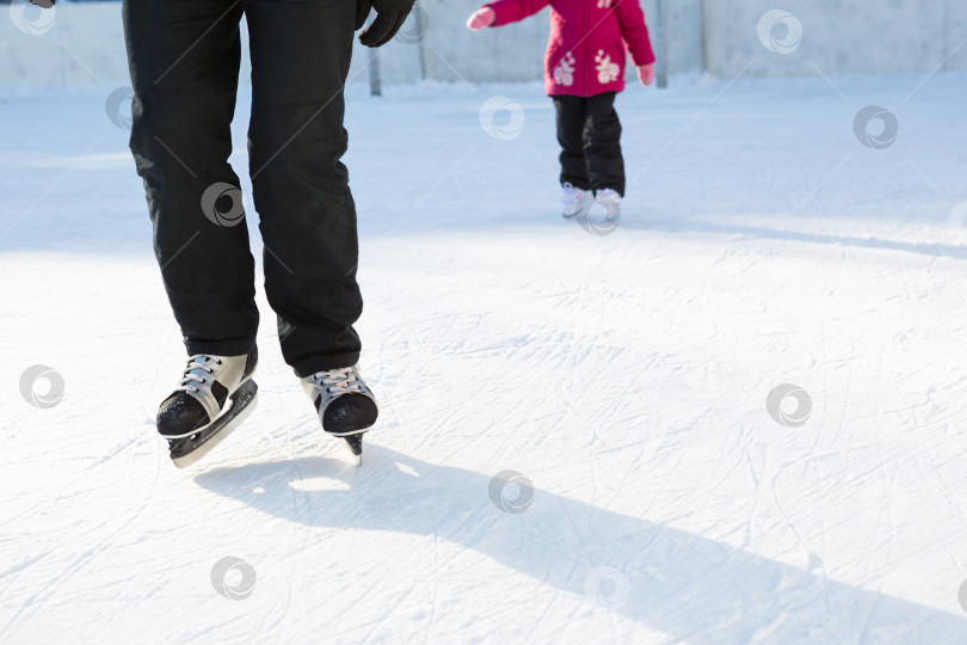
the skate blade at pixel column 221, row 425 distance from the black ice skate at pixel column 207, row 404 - 0.1 meters
